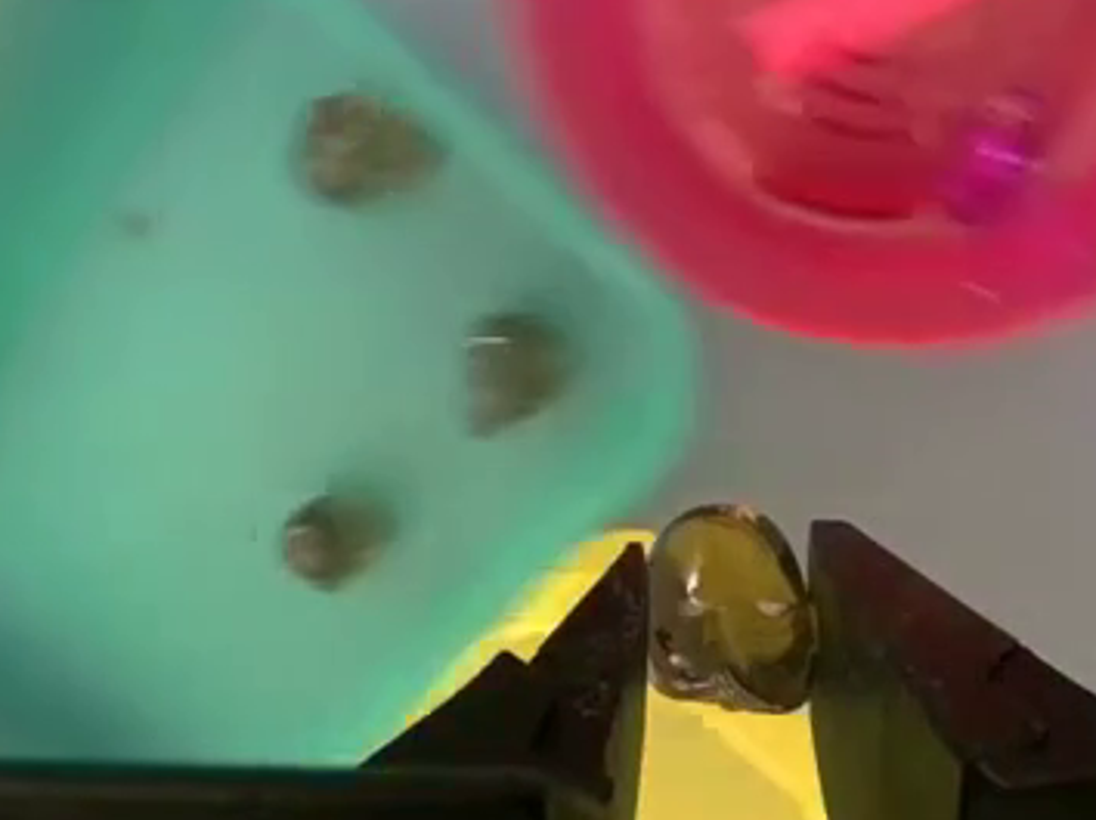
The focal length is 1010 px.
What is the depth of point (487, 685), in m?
0.07
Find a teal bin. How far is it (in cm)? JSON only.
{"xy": [91, 332], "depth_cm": 22.5}
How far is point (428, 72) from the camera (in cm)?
19.8
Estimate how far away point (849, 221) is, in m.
0.19
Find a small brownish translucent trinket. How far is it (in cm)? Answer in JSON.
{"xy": [373, 156], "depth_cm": 19.4}
